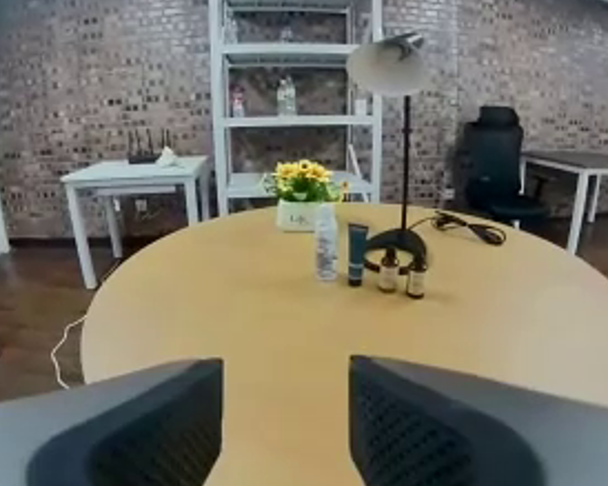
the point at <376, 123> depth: 192 cm
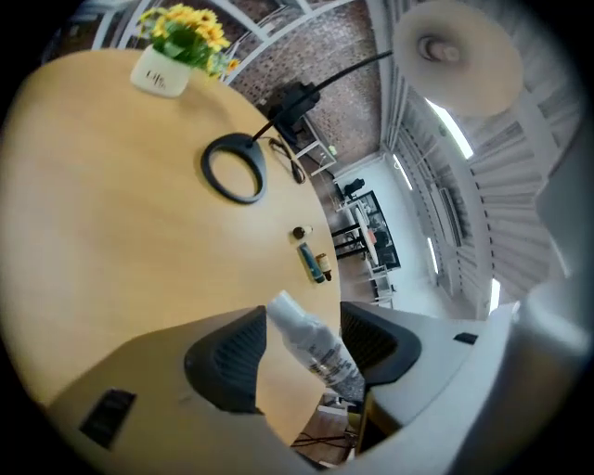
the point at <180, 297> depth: 12 cm
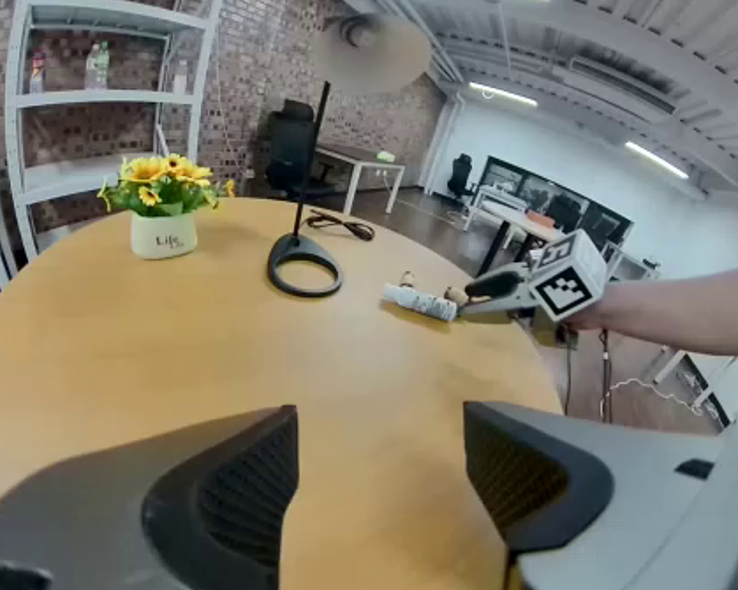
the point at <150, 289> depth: 35 cm
